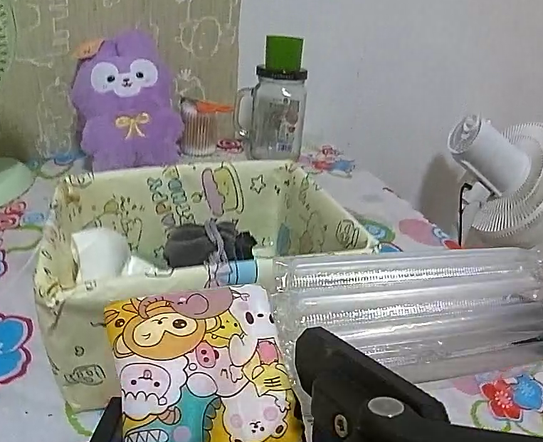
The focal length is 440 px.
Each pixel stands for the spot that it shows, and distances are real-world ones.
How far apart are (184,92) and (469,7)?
2.037 feet

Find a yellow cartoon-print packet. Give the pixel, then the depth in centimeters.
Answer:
[207, 403], 9.7 centimeters

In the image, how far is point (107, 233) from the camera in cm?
29.3

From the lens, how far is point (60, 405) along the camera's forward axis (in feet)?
0.778

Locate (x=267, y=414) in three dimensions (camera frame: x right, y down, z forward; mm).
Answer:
(0, 47, 99)

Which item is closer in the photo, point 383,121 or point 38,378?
point 38,378

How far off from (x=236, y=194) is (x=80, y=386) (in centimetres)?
20.1

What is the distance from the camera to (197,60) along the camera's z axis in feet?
2.169

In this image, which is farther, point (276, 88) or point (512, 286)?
point (276, 88)

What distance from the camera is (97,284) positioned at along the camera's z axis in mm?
194

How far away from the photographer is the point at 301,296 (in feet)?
0.426

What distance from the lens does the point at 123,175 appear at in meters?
0.325

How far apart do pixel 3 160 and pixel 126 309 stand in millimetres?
572

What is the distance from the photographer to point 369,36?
2.444ft

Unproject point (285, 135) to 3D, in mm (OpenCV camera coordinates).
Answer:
(22, -122, 618)

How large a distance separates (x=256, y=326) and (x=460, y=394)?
9.44 inches

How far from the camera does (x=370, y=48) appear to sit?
75.7 cm

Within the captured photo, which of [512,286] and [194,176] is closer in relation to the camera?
[512,286]
